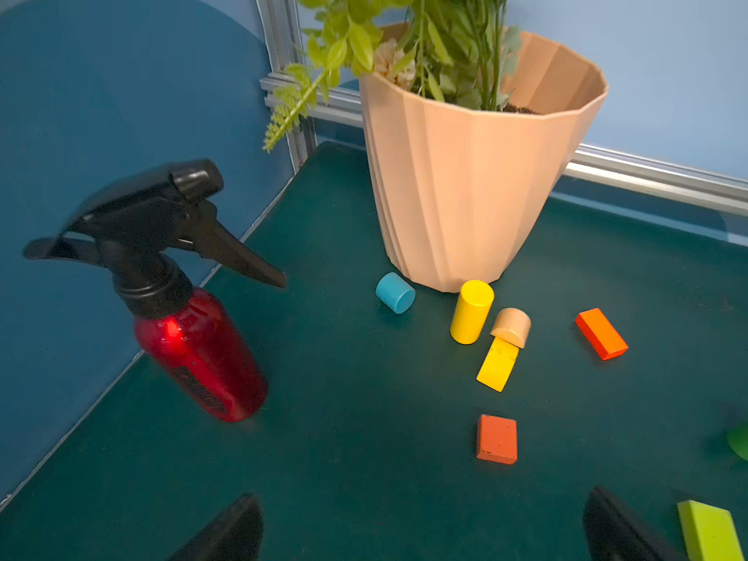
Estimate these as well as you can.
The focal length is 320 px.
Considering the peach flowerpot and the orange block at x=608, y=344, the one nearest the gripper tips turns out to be the peach flowerpot.
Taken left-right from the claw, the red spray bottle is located 11.7 centimetres left.
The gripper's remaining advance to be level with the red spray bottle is 8.2 centimetres.
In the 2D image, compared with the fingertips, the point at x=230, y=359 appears higher.
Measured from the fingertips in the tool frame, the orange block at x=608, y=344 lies 18.3 centimetres right, 8.0 centimetres down and 20.7 centimetres forward.
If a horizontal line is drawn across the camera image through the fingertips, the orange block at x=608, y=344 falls above it.
